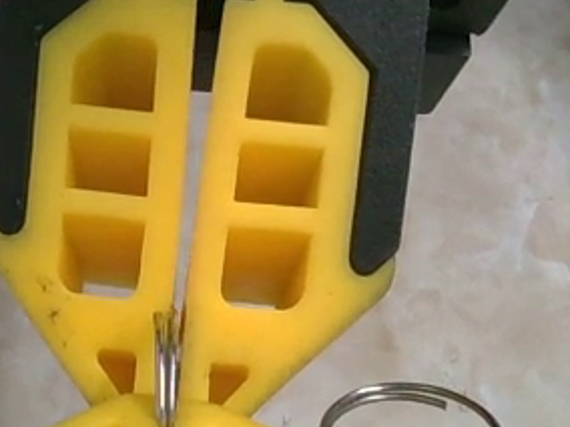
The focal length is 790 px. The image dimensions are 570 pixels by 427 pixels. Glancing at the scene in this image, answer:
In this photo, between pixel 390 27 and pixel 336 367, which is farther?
pixel 336 367

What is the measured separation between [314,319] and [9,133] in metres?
0.04

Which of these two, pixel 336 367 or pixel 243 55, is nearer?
pixel 243 55

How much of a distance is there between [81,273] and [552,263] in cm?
32.6

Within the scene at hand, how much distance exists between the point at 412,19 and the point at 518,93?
0.40 m

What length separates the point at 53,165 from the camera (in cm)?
9.7

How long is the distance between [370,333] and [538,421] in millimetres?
77

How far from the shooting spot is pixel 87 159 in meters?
0.10

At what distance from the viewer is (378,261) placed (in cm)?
10.1

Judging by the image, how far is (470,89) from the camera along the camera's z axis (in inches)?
18.98

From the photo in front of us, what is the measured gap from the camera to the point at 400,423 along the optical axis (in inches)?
13.76

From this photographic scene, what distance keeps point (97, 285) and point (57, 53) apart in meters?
0.04

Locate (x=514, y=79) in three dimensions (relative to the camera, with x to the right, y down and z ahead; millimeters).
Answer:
(133, -80, 485)

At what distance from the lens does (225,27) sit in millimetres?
100

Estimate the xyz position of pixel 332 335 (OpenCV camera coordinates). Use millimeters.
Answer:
(6, 15, 102)

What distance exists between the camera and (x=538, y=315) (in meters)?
0.38

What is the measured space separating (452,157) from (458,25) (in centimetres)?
30.7

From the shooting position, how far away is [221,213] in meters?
0.10

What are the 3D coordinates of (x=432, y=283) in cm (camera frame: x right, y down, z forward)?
(6.9, 3.3, 39.5)

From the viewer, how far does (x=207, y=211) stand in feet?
0.33
